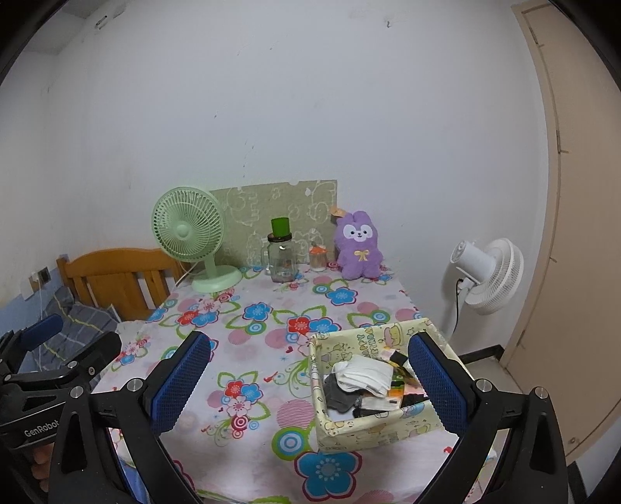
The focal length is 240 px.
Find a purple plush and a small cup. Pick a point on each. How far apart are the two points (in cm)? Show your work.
Purple plush: pixel (358, 248), depth ≈ 68.8 cm
Small cup: pixel (317, 257), depth ≈ 74.2 cm
Gap in the image plane ≈ 12.1 cm
Depth gap = 74.2 − 68.8 = 5.4 cm
Distance = √(gap in the image plane² + depth gap²) = √(12.1² + 5.4²) = 13.3 cm
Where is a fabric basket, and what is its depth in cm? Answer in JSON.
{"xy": [365, 426], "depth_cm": 19.7}
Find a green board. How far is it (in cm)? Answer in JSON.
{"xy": [280, 209], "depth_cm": 76.9}
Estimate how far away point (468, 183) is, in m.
0.714
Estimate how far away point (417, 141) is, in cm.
66.7
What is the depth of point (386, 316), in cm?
51.9
